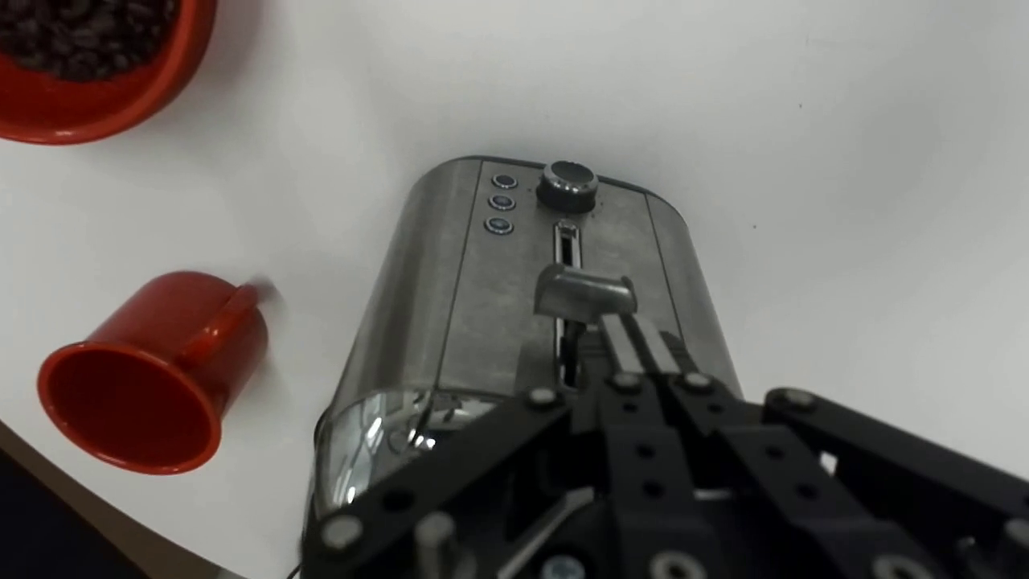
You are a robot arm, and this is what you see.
**Question:** How much is the width of the round knob (centimetres)? Answer in a sentence.
**Answer:** Measured across, the round knob comes to 2.4 cm.

**Question:** Which of the round knob and the red mug is at the greater distance from the camera? Answer in a sentence.
**Answer:** Ranking the round knob and the red mug by depth, the farther comes out as the red mug.

